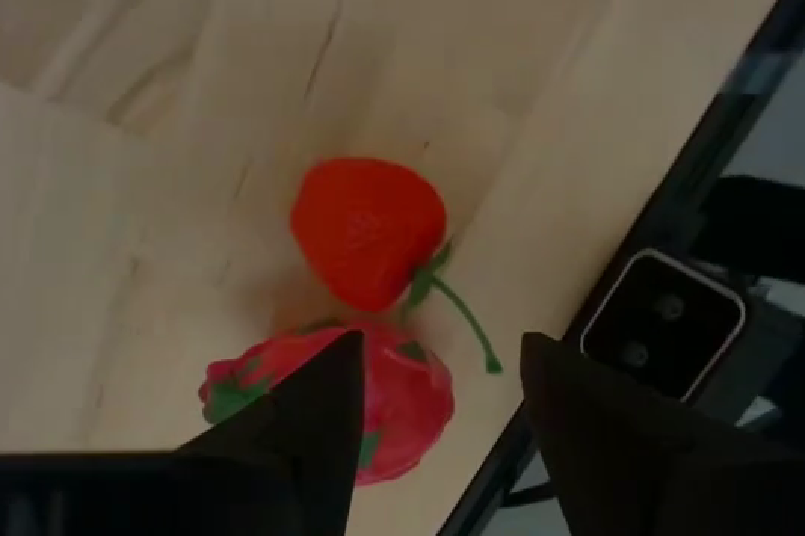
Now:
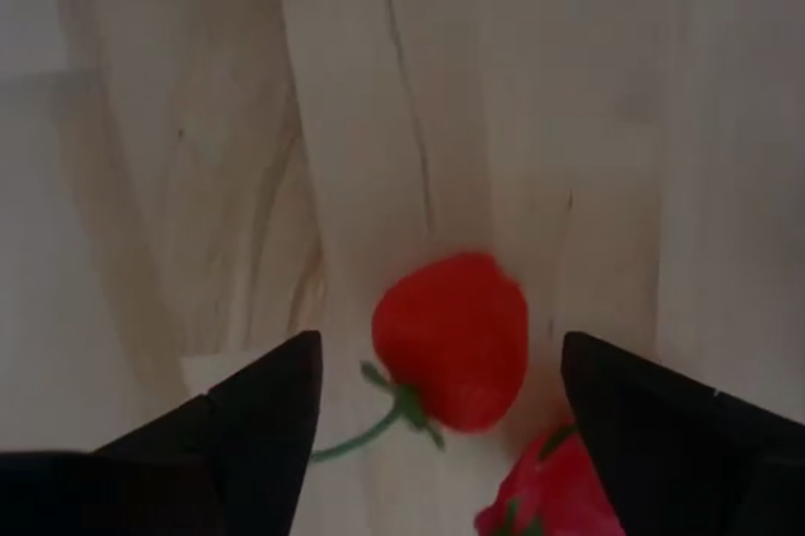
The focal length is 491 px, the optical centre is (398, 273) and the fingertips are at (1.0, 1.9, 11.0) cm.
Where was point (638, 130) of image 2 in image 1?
[500, 119]
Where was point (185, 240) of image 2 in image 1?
out of view
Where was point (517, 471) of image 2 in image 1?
[270, 341]
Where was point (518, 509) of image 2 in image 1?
[255, 366]
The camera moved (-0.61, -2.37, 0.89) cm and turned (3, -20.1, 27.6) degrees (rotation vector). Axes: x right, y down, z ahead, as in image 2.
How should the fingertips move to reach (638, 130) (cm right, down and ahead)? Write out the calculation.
Match in image 1: (500, 119)
Lens distortion: small
With the camera's turn undone = (500, 119) rotated by (-3, 20.1, -27.6) degrees = (599, 55)
Disparity in y = 55 − 130 = -75 px
Pixels from centre = 55 − 273 = -218 px
Depth = (focal length × move down − pixels from centre × move ahead) ÷ disparity = (491 × (-2.37) − (-218) × 0.89) ÷ (-75) = (-1163.67 − (-194.02)) ÷ (-75) = -969.65 ÷ (-75) = 12.9 cm
Right of the camera = (x − centre x) × depth ÷ focal length = (638 − 398) × 12.9 ÷ 491 = 6.3 cm
Down from the camera = (y − centre y) × depth ÷ focal length = (130 − 273) × 12.9 ÷ 491 = -3.8 cm
Offset = (right, down, depth) − fingertips = (6.3, -3.8, 12.9) − (1.0, 1.9, 11.0) = (5.3, -5.7, 1.9) cm
Between the fingers? no
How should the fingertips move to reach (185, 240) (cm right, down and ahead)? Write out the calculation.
Match in image 1: out of view, so can't triangulate
Depth ≈ 13.1 cm
Right of the camera = (x − centre x) × depth ÷ focal length = (185 − 398) × 13.1 ÷ 491 = -5.7 cm
Down from the camera = (y − centre y) × depth ÷ focal length = (240 − 273) × 13.1 ÷ 491 = -0.9 cm
Offset = (right, down, depth) − fingertips = (-5.7, -0.9, 13.1) − (1.0, 1.9, 11.0) = (-6.7, -2.8, 2.1) cm
Between the fingers? no
